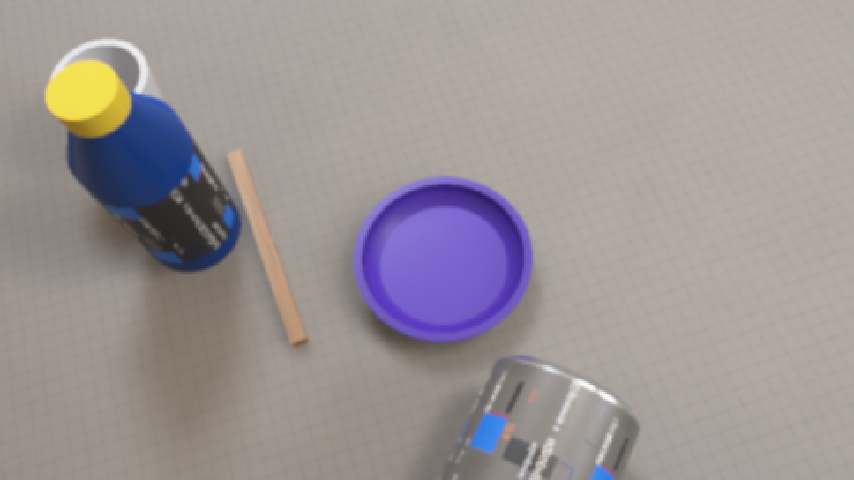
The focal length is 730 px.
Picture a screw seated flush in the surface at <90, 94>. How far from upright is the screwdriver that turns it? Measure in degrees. 0
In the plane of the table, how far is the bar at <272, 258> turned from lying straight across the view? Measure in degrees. 68
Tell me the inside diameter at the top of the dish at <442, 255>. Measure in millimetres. 89
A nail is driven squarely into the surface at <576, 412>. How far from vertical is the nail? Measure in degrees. 9
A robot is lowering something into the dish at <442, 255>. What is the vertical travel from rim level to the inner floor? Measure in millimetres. 12
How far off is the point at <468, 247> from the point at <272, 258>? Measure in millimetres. 111
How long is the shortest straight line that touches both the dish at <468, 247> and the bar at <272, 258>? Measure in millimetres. 37
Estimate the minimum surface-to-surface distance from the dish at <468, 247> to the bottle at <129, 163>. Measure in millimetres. 72
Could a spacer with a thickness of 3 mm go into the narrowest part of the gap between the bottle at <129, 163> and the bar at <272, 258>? Yes.
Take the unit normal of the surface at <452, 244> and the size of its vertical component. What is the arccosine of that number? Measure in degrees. 0
